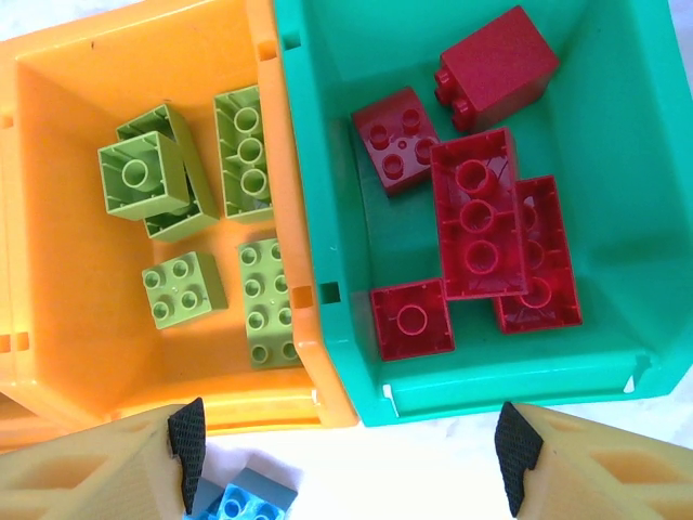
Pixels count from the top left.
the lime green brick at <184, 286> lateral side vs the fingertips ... left
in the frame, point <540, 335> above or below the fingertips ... above
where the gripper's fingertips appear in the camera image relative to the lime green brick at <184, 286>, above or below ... below
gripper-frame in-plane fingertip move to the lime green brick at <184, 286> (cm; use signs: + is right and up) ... (-8, -3)
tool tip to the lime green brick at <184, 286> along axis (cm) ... 12
